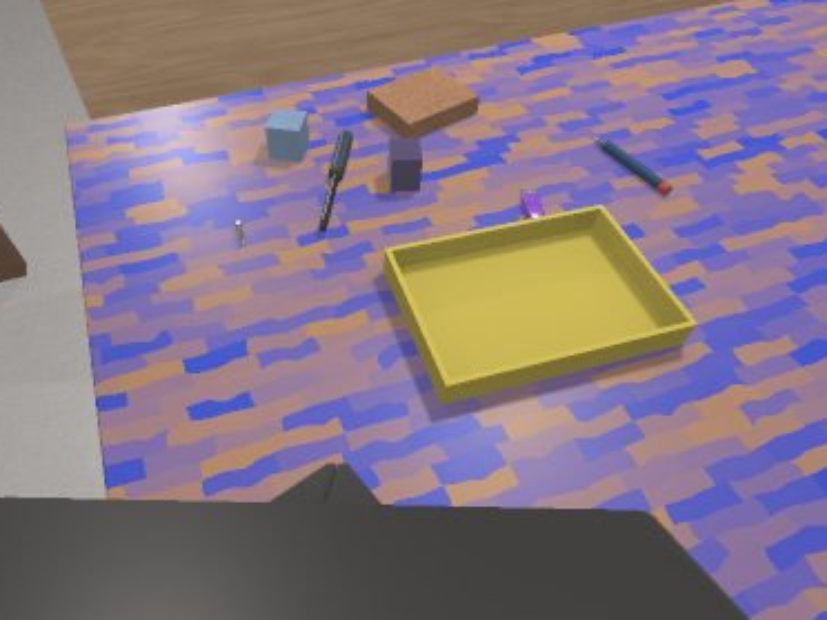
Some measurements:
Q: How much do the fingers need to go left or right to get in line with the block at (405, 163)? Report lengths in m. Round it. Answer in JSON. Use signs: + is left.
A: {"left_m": -0.04}
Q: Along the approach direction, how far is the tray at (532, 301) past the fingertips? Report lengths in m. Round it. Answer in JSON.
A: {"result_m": 0.33}
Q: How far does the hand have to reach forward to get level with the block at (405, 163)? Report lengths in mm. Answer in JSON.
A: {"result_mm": 430}
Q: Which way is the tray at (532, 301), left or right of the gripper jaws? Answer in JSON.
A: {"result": "right"}
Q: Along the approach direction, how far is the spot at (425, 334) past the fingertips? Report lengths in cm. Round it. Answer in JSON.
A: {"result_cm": 28}
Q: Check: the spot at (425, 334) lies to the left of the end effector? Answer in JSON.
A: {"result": false}
